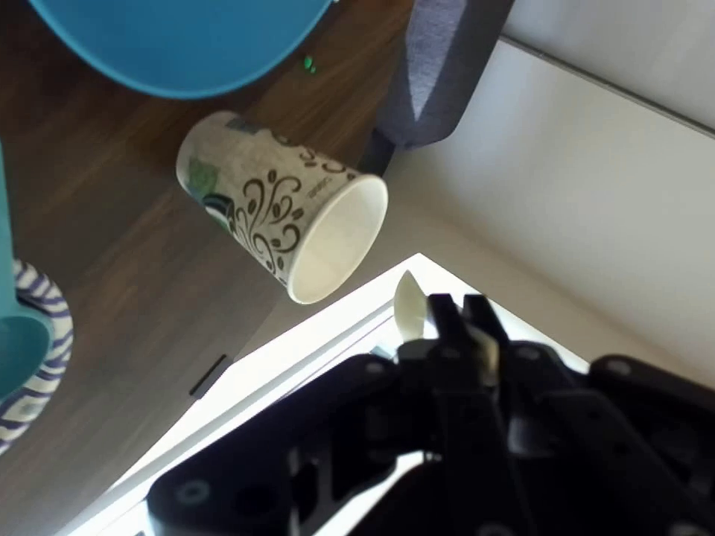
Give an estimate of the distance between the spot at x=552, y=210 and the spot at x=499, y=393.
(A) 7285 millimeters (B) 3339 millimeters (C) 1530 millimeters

C

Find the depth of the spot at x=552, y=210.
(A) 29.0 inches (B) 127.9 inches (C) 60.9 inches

C

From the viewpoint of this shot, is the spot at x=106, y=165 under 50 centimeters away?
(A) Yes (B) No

A

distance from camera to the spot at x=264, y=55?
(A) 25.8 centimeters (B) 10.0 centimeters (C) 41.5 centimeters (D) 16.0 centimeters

A

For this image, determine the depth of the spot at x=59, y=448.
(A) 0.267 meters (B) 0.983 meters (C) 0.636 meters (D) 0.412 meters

D

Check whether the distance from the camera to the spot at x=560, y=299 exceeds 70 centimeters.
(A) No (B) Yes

B

